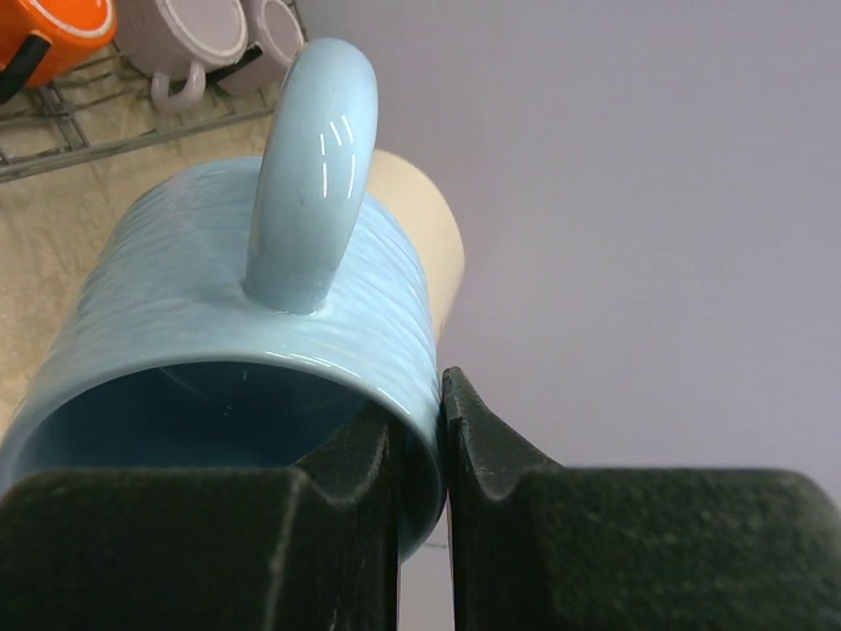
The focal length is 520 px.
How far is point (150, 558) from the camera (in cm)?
3.2
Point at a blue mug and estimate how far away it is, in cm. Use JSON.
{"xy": [252, 305], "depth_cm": 9.5}
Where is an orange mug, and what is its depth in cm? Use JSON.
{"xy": [47, 36], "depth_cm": 35.0}
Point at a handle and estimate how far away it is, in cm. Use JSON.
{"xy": [319, 147], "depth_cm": 8.2}
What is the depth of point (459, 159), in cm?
61.1
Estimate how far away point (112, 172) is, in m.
0.474
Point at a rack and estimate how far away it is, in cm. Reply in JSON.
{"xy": [95, 112], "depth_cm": 46.3}
